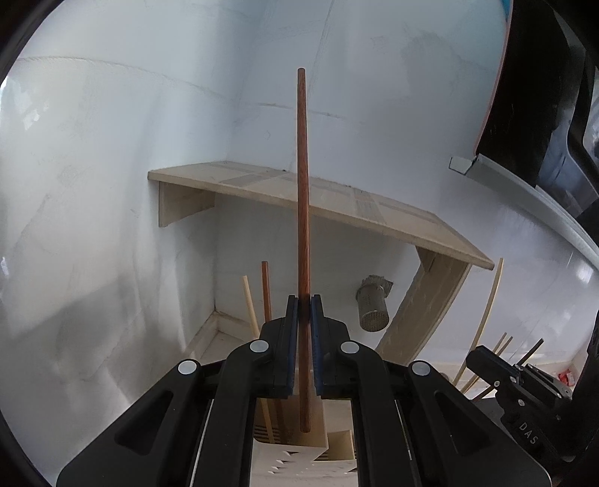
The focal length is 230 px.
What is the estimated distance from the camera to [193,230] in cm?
26.7

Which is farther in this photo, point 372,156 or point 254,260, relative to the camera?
point 254,260

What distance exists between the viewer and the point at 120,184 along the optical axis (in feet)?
0.436

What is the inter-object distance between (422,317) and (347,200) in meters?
0.157

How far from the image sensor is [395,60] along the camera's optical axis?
200 mm

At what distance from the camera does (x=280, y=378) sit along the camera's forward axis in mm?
67

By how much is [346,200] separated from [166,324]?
25.5 cm

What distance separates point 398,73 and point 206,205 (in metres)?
0.296

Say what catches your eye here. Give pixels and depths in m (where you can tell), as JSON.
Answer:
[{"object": "wooden shelf", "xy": [336, 198]}, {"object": "wooden organizer", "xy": [316, 436], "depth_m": 0.131}, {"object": "metal strainer tube", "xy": [373, 310], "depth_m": 0.271}, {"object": "dark brown chopstick", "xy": [302, 187], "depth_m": 0.119}]

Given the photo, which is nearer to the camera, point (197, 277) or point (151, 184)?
point (151, 184)

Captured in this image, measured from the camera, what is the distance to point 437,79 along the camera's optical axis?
0.648ft

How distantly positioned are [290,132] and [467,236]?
11.12 inches

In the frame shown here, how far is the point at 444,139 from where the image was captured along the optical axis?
9.02 inches

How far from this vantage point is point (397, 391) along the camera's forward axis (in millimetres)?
62

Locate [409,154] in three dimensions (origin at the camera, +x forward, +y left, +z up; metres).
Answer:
(0.248, -0.133, 0.116)

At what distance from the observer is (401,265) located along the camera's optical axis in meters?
0.305

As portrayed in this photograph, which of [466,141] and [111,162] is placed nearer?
[111,162]

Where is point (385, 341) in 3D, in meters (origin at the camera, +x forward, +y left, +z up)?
(0.310, -0.126, -0.139)
